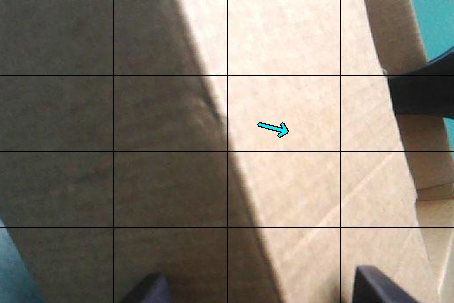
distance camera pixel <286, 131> Somewhere near 11.6 cm.
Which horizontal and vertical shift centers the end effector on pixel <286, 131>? Translate 0.7 cm to the right and 4.5 cm up.
